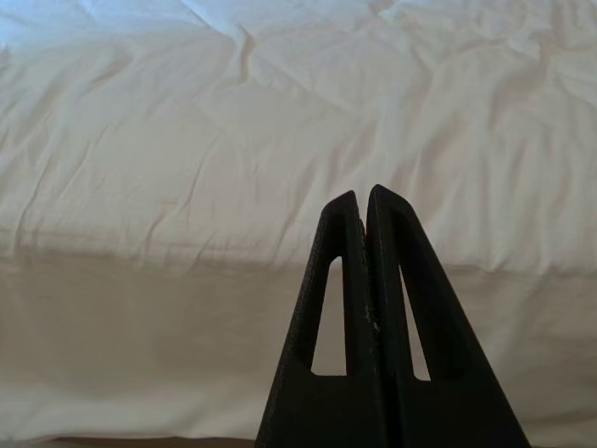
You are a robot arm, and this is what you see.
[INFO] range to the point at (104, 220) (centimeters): 42.9
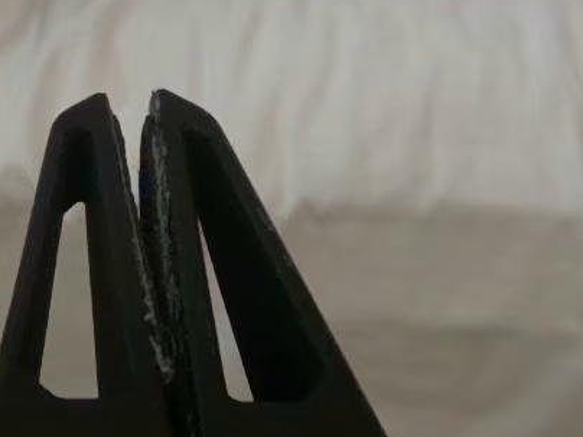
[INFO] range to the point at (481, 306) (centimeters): 45.1
